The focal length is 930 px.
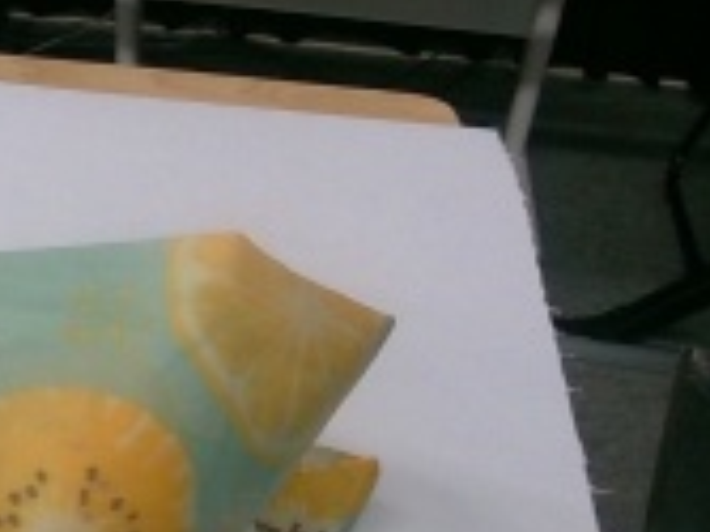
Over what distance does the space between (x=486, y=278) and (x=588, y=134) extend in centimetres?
176.7

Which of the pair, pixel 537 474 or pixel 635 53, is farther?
pixel 635 53

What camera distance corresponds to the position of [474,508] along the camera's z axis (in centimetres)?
25.1

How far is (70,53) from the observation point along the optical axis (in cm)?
199.8

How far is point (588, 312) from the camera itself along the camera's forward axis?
1.490m

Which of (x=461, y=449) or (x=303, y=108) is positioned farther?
(x=303, y=108)

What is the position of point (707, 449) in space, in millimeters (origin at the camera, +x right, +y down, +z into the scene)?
(32, 17, 92)

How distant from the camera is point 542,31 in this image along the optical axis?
171.3 cm

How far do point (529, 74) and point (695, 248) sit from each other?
1.361 ft

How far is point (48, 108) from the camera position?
0.421 meters

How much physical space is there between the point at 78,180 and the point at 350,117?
14.0cm

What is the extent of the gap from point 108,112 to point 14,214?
0.097 metres

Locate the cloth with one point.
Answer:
(108, 483)

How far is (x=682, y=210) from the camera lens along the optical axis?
174.9 centimetres

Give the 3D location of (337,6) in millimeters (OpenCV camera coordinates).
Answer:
(-39, -463, 1728)

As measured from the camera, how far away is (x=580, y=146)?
1985 millimetres

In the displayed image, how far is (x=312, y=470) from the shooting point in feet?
0.752
